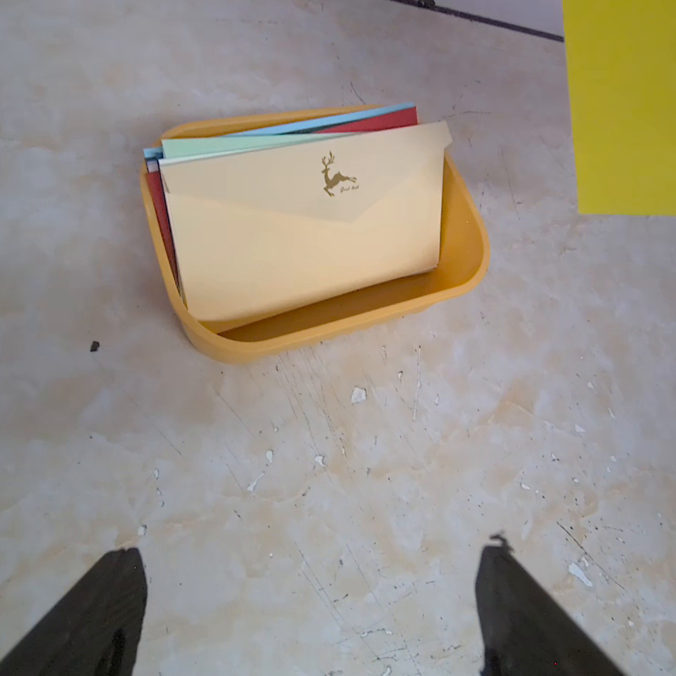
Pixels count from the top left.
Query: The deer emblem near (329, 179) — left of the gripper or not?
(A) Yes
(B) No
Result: (B) No
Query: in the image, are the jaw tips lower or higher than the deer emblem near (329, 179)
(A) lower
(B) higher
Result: (A) lower
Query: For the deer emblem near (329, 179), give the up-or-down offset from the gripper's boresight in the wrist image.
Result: 16 mm up
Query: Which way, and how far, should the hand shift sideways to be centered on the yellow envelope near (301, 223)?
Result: 2 mm to the right
